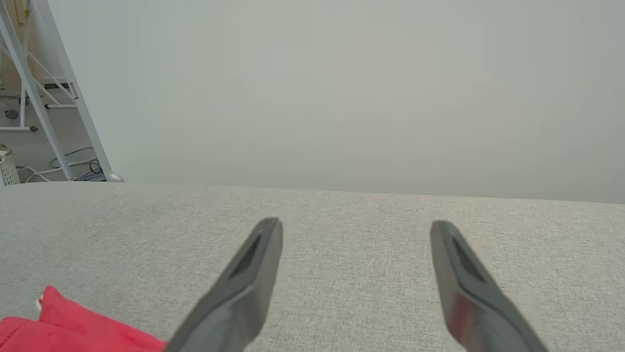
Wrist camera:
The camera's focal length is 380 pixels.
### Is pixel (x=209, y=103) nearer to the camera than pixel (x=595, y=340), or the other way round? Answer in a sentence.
It looks like pixel (x=595, y=340) is nearer.

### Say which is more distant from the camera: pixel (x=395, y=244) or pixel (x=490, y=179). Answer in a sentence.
It's pixel (x=490, y=179).

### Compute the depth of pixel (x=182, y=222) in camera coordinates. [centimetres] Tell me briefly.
Estimated at 44.1 centimetres.

